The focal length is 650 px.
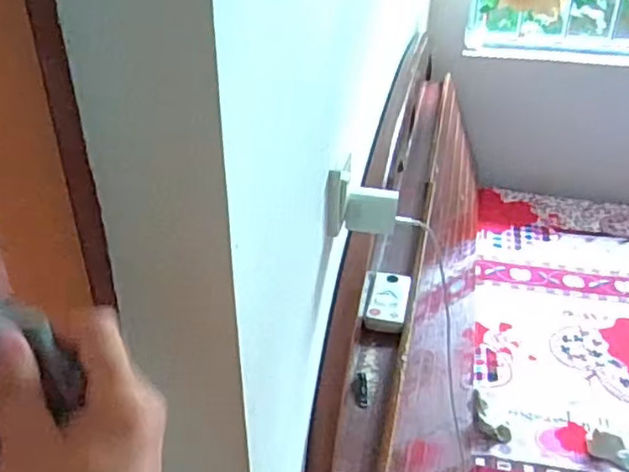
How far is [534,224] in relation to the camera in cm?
208.7

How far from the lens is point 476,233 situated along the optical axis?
198.3 centimetres

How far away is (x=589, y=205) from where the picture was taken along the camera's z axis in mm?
2213

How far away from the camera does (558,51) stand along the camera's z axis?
8.024 ft

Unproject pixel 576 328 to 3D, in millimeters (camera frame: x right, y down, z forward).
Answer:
(675, 240, 1630)

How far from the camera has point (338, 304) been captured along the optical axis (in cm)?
82.9

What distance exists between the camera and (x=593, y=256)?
1.94 metres

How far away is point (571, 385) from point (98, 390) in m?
1.40

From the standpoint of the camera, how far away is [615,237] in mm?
2036

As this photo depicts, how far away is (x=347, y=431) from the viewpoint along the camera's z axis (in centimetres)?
87.0

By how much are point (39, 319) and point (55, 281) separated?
0.07m

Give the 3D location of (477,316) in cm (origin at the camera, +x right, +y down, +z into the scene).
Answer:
(42.1, 20.7, 163.7)

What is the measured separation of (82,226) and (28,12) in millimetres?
128

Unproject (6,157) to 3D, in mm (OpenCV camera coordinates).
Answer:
(-155, -39, 334)

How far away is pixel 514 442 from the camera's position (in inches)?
51.70
